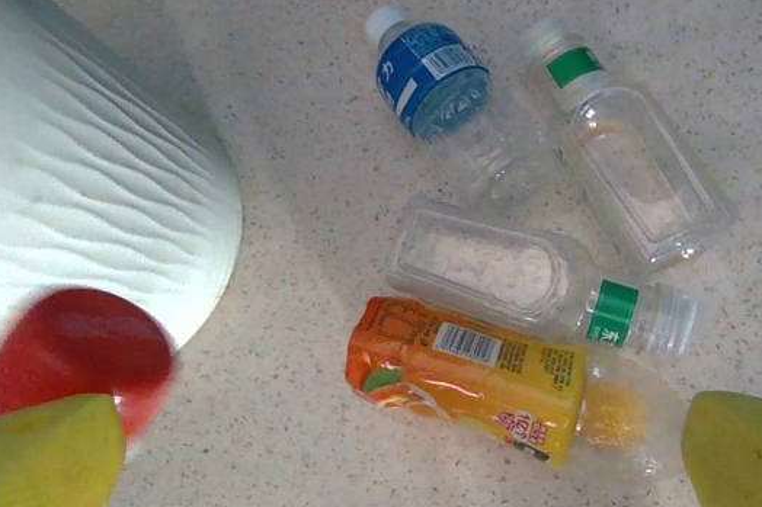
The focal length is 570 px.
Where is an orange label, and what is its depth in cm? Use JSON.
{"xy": [442, 365], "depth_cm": 29.7}
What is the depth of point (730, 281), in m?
0.322
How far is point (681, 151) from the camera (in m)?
0.298
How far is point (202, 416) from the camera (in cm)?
39.5
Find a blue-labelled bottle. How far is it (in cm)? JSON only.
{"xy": [492, 153], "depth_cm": 38.5}
